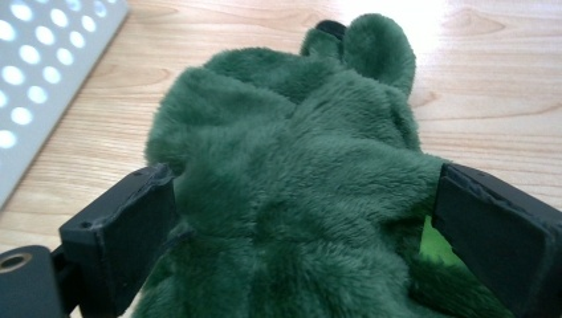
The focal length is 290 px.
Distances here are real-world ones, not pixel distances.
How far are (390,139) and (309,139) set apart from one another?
3.3 cm

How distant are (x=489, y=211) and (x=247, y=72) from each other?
9.4 centimetres

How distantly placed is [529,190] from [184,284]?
6.29 inches

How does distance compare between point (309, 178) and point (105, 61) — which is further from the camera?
point (105, 61)

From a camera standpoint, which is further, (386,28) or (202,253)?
(386,28)

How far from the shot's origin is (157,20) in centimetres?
21.8

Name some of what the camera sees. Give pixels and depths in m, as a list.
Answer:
- plush [292, 133]: 0.100 m

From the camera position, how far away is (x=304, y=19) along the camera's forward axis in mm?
205

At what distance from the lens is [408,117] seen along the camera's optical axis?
0.11 meters

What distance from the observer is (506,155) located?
14.6cm

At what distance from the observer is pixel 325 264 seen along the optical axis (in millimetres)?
82

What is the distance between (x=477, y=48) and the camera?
0.18m

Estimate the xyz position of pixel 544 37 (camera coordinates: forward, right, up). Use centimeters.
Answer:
(18.0, 16.5, 7.6)

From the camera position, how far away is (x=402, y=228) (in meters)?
0.10

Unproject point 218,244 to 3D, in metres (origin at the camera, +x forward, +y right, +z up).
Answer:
(0.090, -0.020, -0.027)

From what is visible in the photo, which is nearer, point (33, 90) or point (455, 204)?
point (455, 204)

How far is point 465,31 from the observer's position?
0.19m

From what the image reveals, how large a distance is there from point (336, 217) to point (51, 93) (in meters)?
0.18
